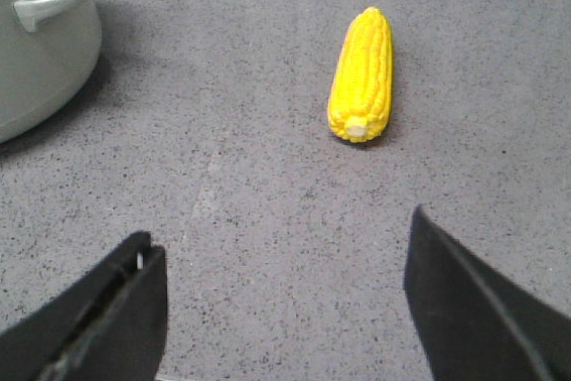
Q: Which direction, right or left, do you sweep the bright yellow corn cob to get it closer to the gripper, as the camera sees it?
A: left
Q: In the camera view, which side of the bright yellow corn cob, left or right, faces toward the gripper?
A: left
